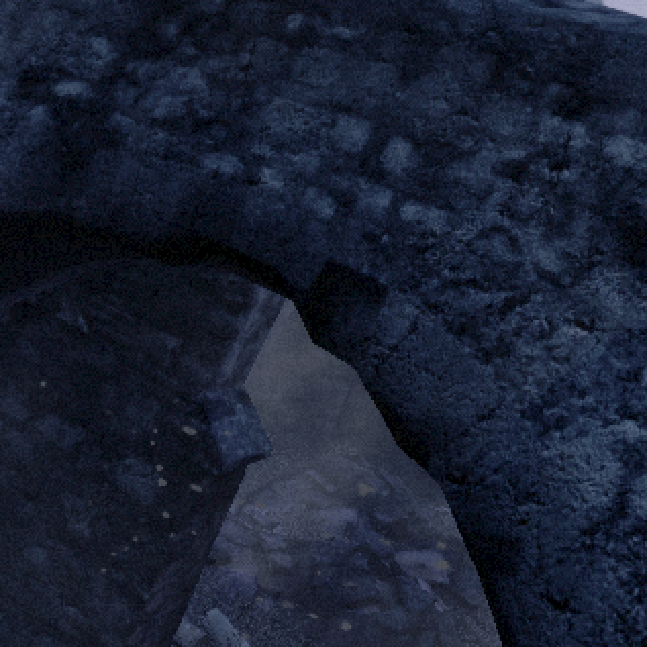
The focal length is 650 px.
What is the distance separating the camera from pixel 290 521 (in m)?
8.07

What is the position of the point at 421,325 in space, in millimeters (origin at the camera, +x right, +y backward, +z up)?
(222, -1481, 3)

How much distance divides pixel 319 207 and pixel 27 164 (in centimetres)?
91

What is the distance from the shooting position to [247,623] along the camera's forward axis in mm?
5762

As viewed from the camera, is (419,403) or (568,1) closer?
(419,403)

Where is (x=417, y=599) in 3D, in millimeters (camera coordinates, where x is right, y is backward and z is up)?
(860, -6395, -2376)

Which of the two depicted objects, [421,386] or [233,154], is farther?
[233,154]

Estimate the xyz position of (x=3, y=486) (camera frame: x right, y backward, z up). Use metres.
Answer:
(-1.57, -3.53, -0.76)

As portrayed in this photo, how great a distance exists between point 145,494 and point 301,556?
11.5 feet

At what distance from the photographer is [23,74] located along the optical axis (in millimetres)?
1920

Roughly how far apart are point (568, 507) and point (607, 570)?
0.12m

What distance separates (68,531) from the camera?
11.3 ft

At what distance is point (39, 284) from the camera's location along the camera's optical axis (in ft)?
9.10

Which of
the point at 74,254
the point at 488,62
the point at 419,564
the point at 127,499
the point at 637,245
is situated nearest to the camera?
the point at 637,245

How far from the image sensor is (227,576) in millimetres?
6054

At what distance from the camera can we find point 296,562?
21.3 feet

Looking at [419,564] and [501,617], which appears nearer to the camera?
[501,617]

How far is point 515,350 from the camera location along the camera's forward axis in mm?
1416

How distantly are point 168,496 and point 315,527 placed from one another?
4.87 meters

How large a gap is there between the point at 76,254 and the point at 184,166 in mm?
832

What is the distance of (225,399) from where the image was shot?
355cm

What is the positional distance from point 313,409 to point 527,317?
8769 millimetres

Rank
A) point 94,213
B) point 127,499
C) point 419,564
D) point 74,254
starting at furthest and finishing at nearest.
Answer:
point 419,564, point 127,499, point 74,254, point 94,213
